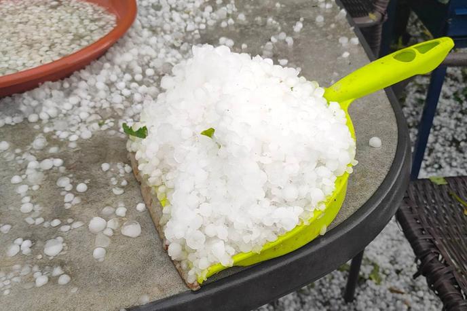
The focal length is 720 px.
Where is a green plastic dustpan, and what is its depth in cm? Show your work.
Pixel: (345, 96)
Edge pixels: (201, 282), (443, 37)
Size in the image = √((443 − 201)² + (282 − 37)²) = 344 px
True size ≈ 30.4 cm
Distance from the camera = focal length × true size ÷ size in the image = 720 × 30.4 ÷ 344 = 63.6 cm
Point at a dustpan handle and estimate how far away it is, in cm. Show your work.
Pixel: (389, 70)
Edge pixels: (326, 98), (453, 42)
Size in the image = √((453 − 326)² + (98 − 42)²) = 139 px
True size ≈ 12.4 cm
Distance from the camera = focal length × true size ÷ size in the image = 720 × 12.4 ÷ 139 = 64.2 cm
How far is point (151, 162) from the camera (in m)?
0.622
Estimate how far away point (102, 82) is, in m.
0.771
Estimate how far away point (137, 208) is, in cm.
63.3
